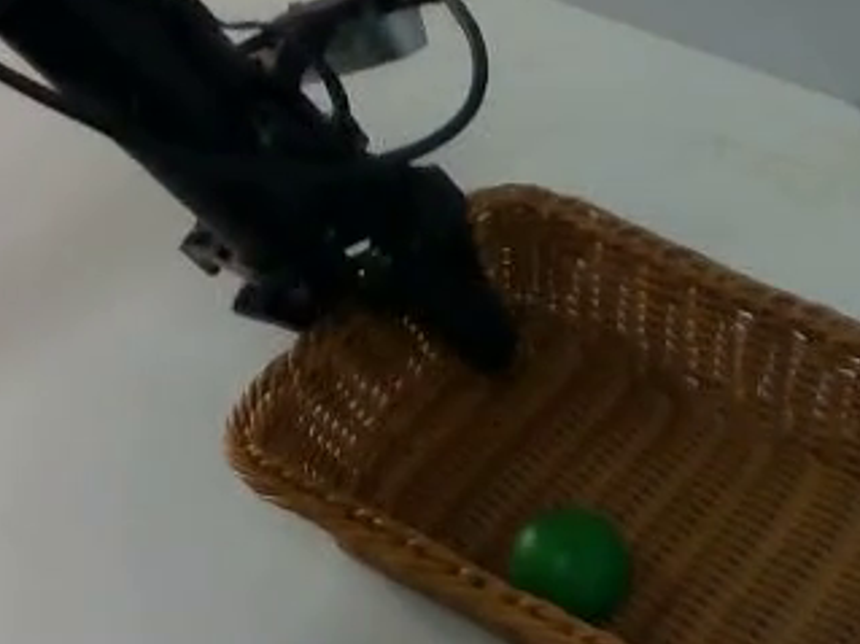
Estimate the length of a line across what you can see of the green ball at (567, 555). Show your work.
Physical span ≈ 4.4 cm
Edges: (521, 533), (628, 584)
Span in the image = √((628 - 521)² + (584 - 533)²) = 119 px
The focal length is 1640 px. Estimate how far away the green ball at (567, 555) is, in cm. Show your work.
Distance from the camera = focal length × physical span / span in the image = 1640 × 4.4 / 119 = 60.6 cm
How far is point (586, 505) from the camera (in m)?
0.664
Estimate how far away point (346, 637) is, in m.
0.637
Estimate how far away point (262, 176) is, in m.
0.575
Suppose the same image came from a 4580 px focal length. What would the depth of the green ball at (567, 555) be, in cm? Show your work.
Distance from the camera = focal length × physical span / span in the image = 4580 × 4.4 / 119 = 169.3 cm
